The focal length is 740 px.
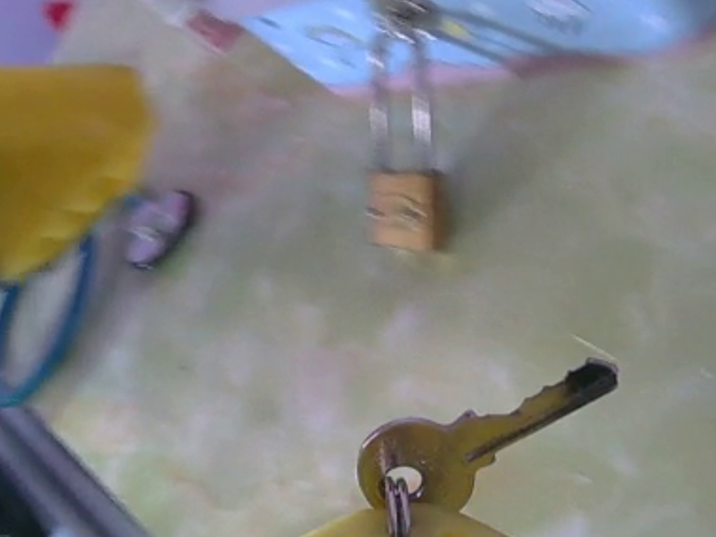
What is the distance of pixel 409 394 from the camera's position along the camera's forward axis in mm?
229

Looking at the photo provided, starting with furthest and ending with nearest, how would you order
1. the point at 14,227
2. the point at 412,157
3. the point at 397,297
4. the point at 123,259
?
the point at 123,259
the point at 412,157
the point at 397,297
the point at 14,227

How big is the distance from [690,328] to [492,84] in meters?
0.12

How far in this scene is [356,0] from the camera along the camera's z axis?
0.23 metres

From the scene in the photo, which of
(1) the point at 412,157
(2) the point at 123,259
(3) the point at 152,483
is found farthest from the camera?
(2) the point at 123,259

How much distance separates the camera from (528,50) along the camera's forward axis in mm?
229

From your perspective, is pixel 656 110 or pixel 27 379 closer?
pixel 656 110

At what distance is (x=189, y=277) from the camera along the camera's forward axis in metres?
0.35

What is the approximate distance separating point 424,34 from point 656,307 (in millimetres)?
110

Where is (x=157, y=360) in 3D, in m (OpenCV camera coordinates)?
(-0.091, 0.042, 0.341)

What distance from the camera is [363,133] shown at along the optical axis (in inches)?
11.60

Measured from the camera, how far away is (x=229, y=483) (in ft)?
0.90

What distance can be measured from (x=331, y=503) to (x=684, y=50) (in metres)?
0.17

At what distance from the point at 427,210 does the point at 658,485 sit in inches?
4.09

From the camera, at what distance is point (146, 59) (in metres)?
0.49

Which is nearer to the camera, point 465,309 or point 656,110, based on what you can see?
point 656,110

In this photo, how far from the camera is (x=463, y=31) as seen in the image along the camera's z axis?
23.0 centimetres

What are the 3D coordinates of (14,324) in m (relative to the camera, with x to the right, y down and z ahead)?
(-0.222, 0.036, 0.482)

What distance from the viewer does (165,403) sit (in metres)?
0.32

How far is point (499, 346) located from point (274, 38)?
0.15 m

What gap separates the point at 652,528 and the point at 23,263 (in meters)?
0.17

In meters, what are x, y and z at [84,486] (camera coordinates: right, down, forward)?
(-0.128, 0.102, 0.349)

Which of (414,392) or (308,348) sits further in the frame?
(308,348)
